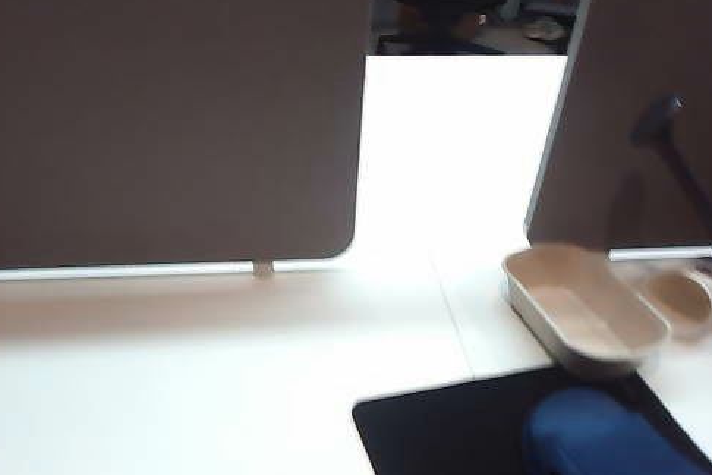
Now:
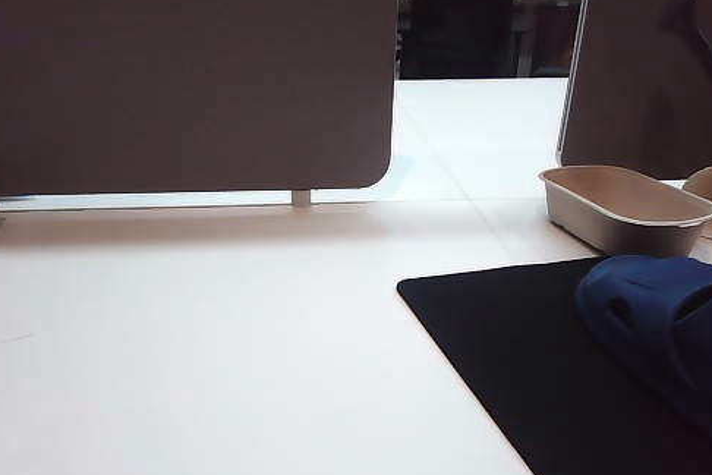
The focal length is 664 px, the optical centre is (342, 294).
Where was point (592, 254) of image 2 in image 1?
[548, 360]
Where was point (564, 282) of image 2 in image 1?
[515, 408]
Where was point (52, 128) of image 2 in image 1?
[1, 211]
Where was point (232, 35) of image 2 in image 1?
[188, 127]
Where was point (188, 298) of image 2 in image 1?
[146, 426]
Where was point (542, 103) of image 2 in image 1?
[522, 98]
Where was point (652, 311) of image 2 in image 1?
out of view
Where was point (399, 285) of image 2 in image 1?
[354, 409]
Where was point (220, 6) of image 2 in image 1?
[175, 99]
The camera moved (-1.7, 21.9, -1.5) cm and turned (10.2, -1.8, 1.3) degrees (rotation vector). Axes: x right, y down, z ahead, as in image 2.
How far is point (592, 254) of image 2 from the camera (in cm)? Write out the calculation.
Match in image 1: (548, 360)
Lens distortion: small
Corrected for the turn = (548, 360) rotated by (-10.2, 1.8, -1.3) degrees = (582, 479)
Shift in y = 479 − 254 = 225 px
Pixels from centre = 479 − 294 = 185 px
Depth = (focal length × move down − pixels from centre × move ahead) ÷ shift = (664 × 21.9 − 185 × (-1.5)) ÷ 225 = (14541.6 − (-277.5)) ÷ 225 = 14819.1 ÷ 225 = 65.9 cm
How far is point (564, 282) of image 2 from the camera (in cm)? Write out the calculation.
Match in image 1: (515, 408)
Lens distortion: small
Corrected for the turn = (515, 408) rotated by (-10.2, 1.8, -1.3) degrees = (551, 532)
Shift in y = 532 − 282 = 250 px
Pixels from centre = 532 − 294 = 238 px
Depth = (focal length × move down − pixels from centre × move ahead) ÷ shift = (664 × 21.9 − 238 × (-1.5)) ÷ 250 = (14541.6 − (-357)) ÷ 250 = 14898.6 ÷ 250 = 59.6 cm
